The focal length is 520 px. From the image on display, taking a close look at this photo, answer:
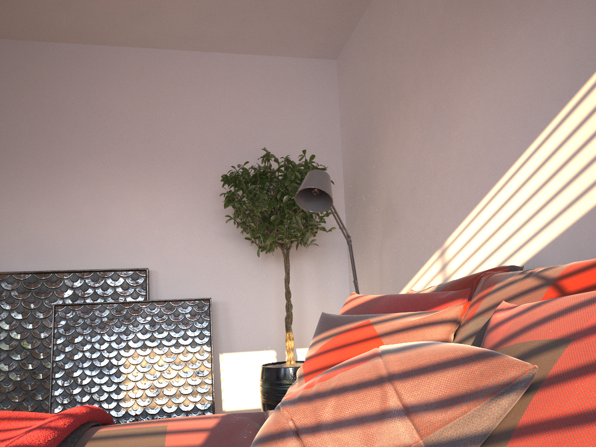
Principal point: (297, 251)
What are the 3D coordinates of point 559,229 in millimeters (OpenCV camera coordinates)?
(890, -78, 1753)

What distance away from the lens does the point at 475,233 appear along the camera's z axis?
226 centimetres

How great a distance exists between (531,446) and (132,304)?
122 inches

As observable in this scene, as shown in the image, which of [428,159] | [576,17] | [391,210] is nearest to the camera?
[576,17]

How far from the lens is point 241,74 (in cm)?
402

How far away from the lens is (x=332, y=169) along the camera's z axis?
4.08 m

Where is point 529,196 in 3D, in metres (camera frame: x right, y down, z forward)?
(0.85, -0.20, 1.90)

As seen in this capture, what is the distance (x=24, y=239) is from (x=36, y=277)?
30cm

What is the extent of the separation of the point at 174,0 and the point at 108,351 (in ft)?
7.60

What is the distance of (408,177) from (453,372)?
2149 millimetres

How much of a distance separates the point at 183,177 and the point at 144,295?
92 cm

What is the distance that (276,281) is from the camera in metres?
3.88

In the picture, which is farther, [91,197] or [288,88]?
[288,88]

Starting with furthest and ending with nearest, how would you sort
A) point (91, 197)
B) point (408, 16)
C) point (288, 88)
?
point (288, 88), point (91, 197), point (408, 16)

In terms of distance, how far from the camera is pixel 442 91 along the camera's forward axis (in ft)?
8.27

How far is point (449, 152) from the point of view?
2.46m

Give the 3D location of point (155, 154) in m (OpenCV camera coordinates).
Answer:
(-1.05, -0.72, 3.80)

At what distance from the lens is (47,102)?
12.1 feet

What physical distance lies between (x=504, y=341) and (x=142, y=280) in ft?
9.63

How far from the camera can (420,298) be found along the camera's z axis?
72.1 inches

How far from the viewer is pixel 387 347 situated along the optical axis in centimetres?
109

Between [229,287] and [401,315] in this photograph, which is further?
[229,287]

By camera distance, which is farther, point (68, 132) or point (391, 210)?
point (68, 132)
